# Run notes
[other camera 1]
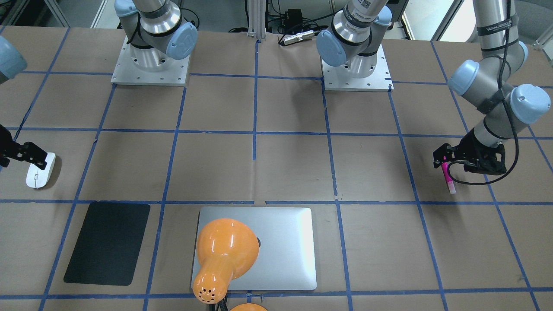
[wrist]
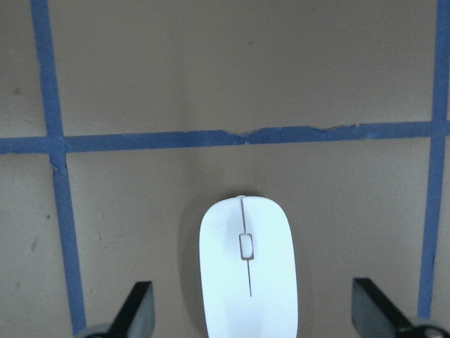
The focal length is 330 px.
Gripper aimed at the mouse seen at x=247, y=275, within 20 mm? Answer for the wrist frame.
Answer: yes
